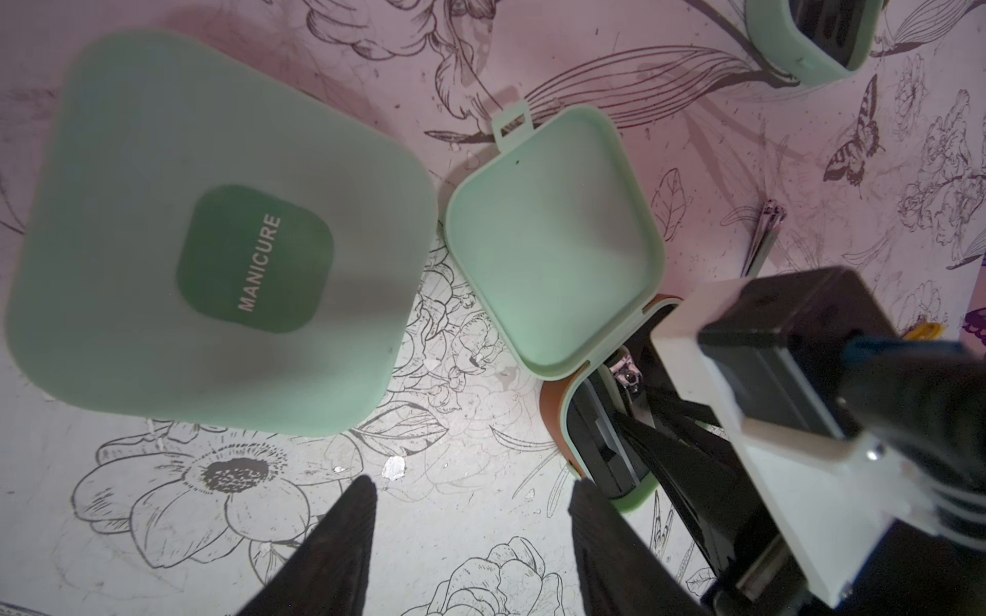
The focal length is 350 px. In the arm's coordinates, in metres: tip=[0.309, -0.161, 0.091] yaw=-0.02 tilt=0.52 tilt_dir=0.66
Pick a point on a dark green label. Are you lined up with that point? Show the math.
Dark green label: pixel (254, 262)
Where the gripper would land: (409, 390)
Gap right in the image ≈ -0.054 m
Gap up in the image ≈ 0.060 m
Image right, in the arm's axes = (cos(yaw), sin(yaw)) = (cos(-0.02), sin(-0.02)) = (1.000, -0.020)
Image up, in the arm's axes = (-sin(yaw), cos(yaw)) = (0.020, 1.000)
Move = gap right × image right + gap up × image up = -0.054 × (1.000, -0.020) + 0.060 × (0.020, 1.000) = (-0.053, 0.061) m
Goal = tip + move = (0.309, -0.161) + (-0.053, 0.061) = (0.256, -0.100) m
Distance to move = √((-0.053)² + 0.061²) = 0.081 m
Lined up (within 0.02 m)? 0.081 ≥ 0.02, so no
